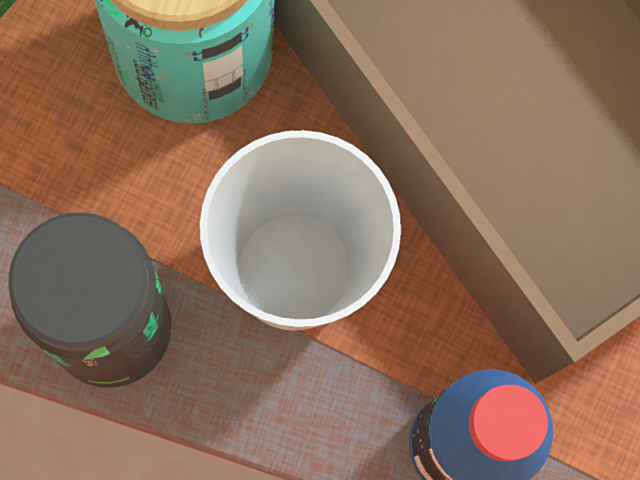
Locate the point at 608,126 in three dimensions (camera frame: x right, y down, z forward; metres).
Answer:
(0.152, -0.060, 0.732)

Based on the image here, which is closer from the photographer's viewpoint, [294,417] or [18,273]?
[18,273]

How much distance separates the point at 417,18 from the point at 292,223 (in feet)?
0.43

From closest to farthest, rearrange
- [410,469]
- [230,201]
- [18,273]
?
[18,273] → [230,201] → [410,469]

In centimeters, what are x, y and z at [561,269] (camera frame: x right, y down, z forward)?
(12.4, 1.5, 71.4)

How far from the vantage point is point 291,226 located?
712mm

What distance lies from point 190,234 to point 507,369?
0.577 feet

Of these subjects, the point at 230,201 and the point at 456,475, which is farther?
the point at 230,201

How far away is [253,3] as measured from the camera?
606 mm

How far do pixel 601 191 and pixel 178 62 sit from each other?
9.39 inches

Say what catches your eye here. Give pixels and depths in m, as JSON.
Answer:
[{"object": "cup", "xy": [300, 229], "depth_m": 0.712}]

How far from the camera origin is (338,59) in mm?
665

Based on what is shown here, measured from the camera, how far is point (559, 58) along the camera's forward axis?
738mm

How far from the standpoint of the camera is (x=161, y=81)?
658 millimetres

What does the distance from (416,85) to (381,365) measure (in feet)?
0.49

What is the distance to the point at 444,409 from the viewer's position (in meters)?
0.60

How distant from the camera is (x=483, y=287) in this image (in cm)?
68.0

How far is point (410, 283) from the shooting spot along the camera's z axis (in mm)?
712
